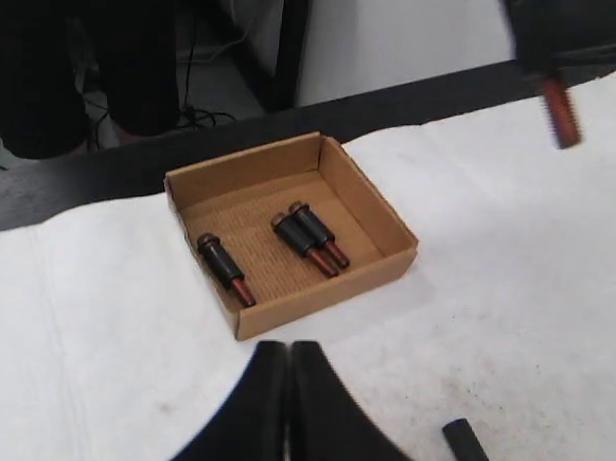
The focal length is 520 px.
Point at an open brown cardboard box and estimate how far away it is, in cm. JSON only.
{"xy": [320, 299], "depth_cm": 38.8}
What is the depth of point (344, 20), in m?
1.293
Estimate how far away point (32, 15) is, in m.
0.820
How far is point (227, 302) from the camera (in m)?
0.365
